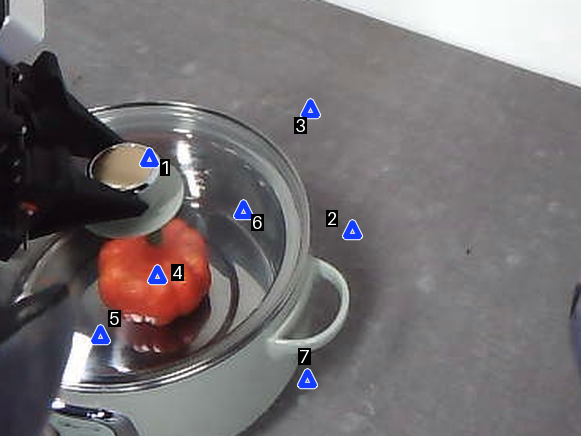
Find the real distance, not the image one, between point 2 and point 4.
8.8 in
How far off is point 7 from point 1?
9.0 in
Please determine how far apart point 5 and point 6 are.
5.6 in
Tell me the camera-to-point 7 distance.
22.6 in
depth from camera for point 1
17.9 in
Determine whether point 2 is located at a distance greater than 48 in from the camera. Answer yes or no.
no
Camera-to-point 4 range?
19.8 in
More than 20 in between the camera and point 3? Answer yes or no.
yes
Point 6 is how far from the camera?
22.7 in
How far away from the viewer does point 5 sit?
21.8 in
